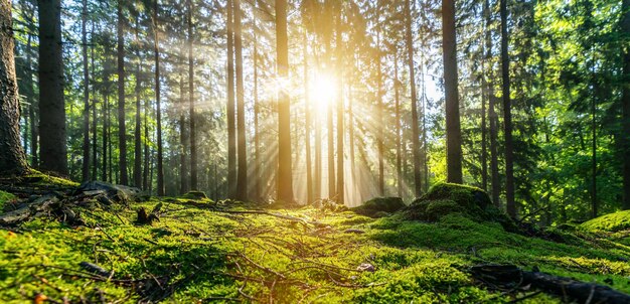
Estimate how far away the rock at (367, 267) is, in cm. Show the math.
Edges: (356, 267), (375, 268)
Physical size ≈ 17.5 cm
Size in the image = sqrt((375 - 356)^2 + (268 - 267)^2) = 19 px
Focal length ≈ 280 px
Depth = focal length * physical size / size in the image = 280 * 17.5 / 19 = 257.9 cm
